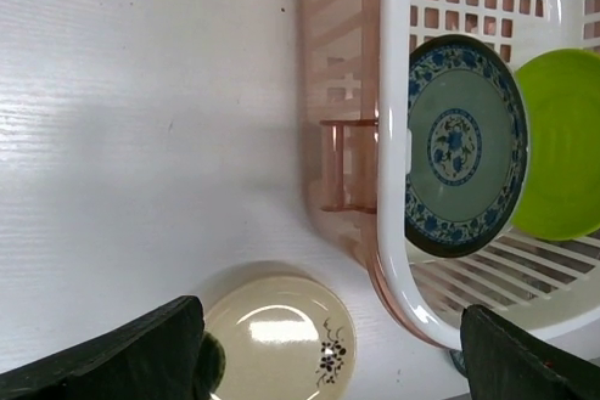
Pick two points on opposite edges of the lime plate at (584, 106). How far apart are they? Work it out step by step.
Actual size ≈ 14.1 cm
Edges: (578, 236), (583, 50)
Size in pixels = √((583 − 578)² + (236 − 50)²) = 186 px
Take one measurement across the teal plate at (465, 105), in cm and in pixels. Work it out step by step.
Actual size ≈ 14.1 cm
Edges: (465, 255), (470, 37)
Size in pixels = √((470 − 465)² + (255 − 37)²) = 218 px
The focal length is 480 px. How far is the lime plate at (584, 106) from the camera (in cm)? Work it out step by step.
Depth = focal length × actual size / size in pixels = 480 × 14.1 / 186 = 36.4 cm
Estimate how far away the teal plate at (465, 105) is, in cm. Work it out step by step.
Depth = focal length × actual size / size in pixels = 480 × 14.1 / 218 = 31.0 cm
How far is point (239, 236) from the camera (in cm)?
37.2
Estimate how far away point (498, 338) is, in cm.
11.3
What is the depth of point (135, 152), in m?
0.325
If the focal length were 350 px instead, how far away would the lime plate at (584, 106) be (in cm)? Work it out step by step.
Depth = focal length × actual size / size in pixels = 350 × 14.1 / 186 = 26.5 cm
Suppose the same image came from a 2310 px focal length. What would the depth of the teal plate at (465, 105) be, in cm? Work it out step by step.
Depth = focal length × actual size / size in pixels = 2310 × 14.1 / 218 = 149.4 cm
